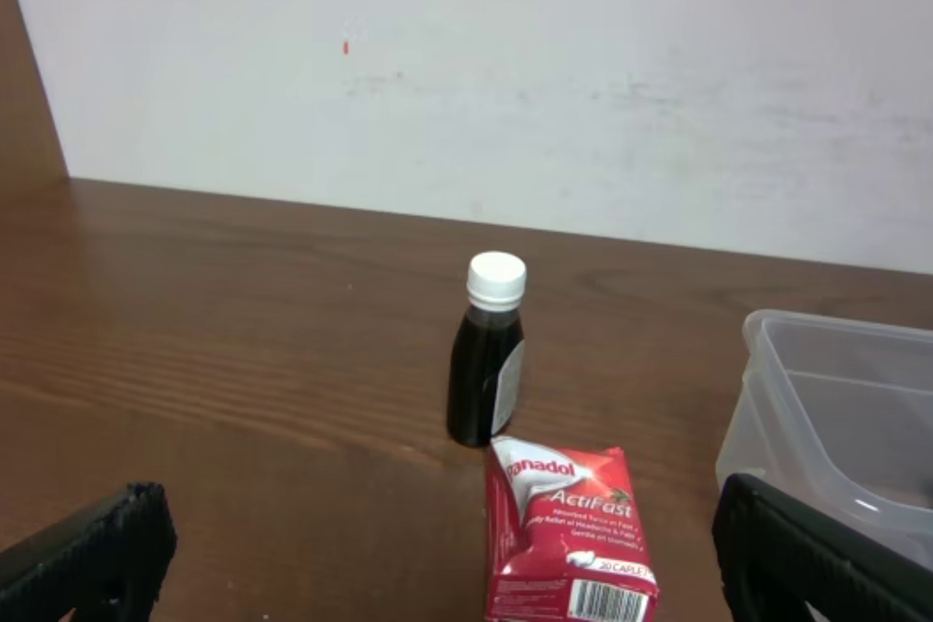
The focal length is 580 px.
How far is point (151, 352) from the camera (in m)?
0.405
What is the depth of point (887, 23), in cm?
46.8
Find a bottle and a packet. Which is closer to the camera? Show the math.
Bottle: pixel (486, 357), depth ~ 31.0 cm
Packet: pixel (569, 561), depth ~ 23.7 cm
Depths: 23.7 < 31.0
Closer: packet
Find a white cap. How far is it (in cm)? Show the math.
Pixel: (499, 271)
Edge pixels: (496, 251), (496, 310)
Apparent size = 310 - 251 = 59 px
Physical size ~ 3.1 cm
Distance = focal length * physical size / apparent size = 580 * 3.1 / 59 = 30.5 cm
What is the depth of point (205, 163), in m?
0.656
